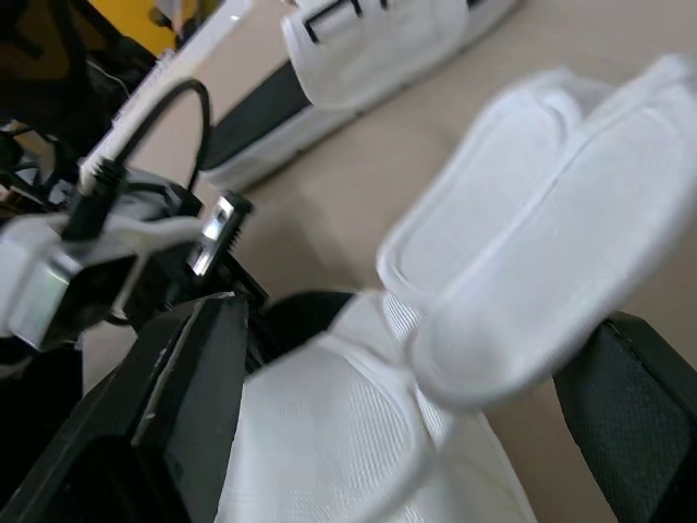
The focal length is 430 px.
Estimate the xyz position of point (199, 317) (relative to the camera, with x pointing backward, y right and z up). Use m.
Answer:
(-0.075, -0.026, -0.009)

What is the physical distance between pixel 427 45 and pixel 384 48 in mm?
24

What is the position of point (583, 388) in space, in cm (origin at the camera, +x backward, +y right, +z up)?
(-7.6, 4.2, -2.2)

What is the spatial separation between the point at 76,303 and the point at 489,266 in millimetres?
151

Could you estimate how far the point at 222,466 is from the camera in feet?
0.244

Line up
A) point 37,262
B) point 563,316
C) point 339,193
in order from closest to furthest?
point 563,316 → point 37,262 → point 339,193

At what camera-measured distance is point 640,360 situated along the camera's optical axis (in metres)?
0.065

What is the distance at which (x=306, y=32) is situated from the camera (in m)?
0.227

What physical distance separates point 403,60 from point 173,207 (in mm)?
152

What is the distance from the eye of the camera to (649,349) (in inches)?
2.64

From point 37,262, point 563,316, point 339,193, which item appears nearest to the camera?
point 563,316

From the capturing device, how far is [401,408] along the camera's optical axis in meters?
0.110

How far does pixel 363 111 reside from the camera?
265 mm

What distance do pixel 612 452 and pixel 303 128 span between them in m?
0.246

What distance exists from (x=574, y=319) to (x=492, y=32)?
0.205 meters

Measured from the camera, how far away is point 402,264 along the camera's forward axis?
11.6cm

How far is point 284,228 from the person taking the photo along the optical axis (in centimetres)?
26.3

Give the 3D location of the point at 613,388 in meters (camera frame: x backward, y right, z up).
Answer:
(-0.070, 0.044, -0.020)

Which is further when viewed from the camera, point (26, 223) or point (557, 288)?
point (26, 223)

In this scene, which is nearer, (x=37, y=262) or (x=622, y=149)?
(x=622, y=149)

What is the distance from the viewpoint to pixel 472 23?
233mm

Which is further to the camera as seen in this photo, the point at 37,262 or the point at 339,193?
the point at 339,193

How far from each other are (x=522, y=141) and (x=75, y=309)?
165 millimetres
